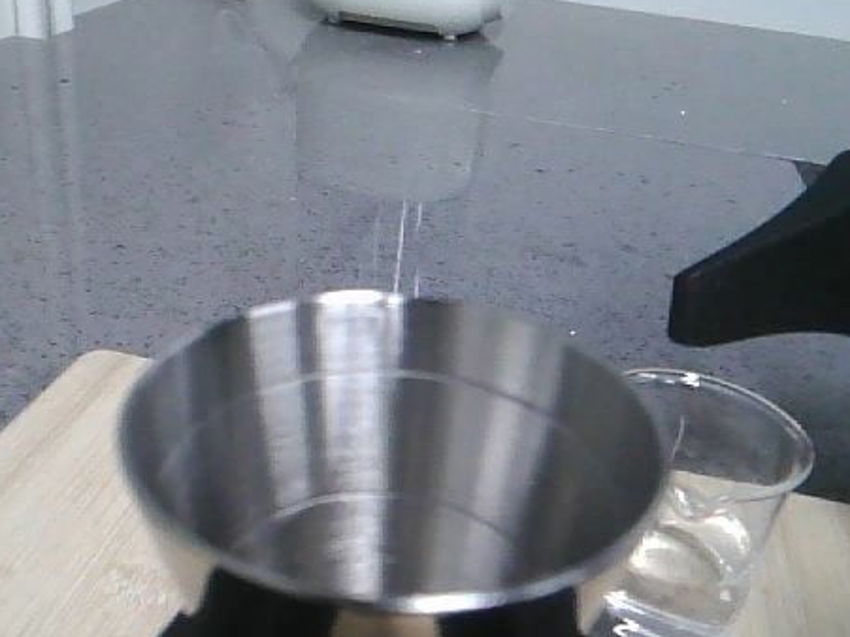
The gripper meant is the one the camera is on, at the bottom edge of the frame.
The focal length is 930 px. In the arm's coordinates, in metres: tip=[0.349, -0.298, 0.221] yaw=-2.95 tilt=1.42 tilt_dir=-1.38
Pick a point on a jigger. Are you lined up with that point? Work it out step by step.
Jigger: at (370, 472)
Going straight down, the gripper lands at: (371, 624)
Gap right in the image ≈ -0.002 m
Gap up in the image ≈ 0.001 m
Image right, in the arm's axes = (cos(yaw), sin(yaw)) = (cos(-2.95), sin(-2.95)) = (-0.982, -0.190)
Image up, in the arm's axes = (-sin(yaw), cos(yaw)) = (0.190, -0.982)
Move = gap right × image right + gap up × image up = -0.002 × (-0.982, -0.190) + 0.001 × (0.190, -0.982) = (0.002, -0.001) m
Goal = tip + move = (0.349, -0.298) + (0.002, -0.001) = (0.351, -0.299) m
Length of the move = √(0.002² + (-0.001)²) = 0.002 m
Lined up (within 0.02 m)? 0.002 < 0.02, so yes
